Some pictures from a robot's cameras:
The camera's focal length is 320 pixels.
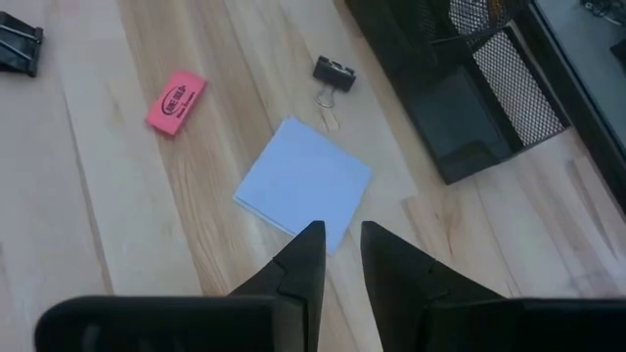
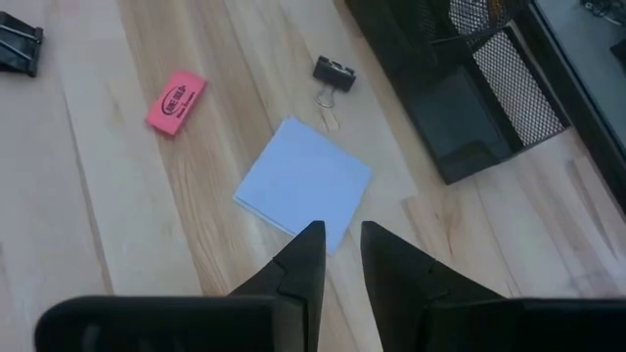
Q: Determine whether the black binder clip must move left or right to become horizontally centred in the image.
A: right
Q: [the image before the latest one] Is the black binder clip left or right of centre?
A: left
